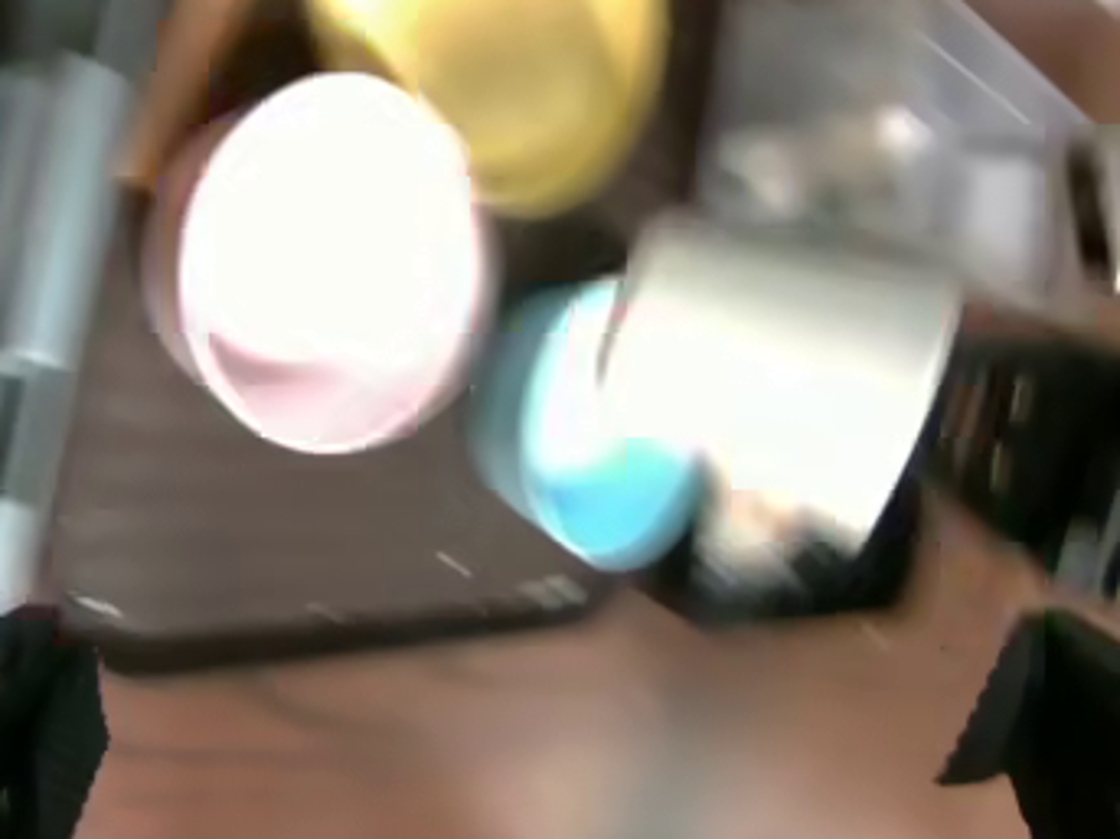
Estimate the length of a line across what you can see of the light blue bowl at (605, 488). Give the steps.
Real span ~ 12.3 cm
Opposite edges: (517, 308), (632, 567)
Span in the image = sqrt((632 - 517)**2 + (567 - 308)**2) = 283 px
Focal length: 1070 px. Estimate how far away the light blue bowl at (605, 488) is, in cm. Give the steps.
Depth = focal length * real span / span in the image = 1070 * 12.3 / 283 = 46.5 cm
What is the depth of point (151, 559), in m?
0.351
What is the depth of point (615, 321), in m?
0.291
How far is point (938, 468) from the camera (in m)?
0.309
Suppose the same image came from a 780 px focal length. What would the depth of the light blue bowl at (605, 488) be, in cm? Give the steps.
Depth = focal length * real span / span in the image = 780 * 12.3 / 283 = 33.9 cm
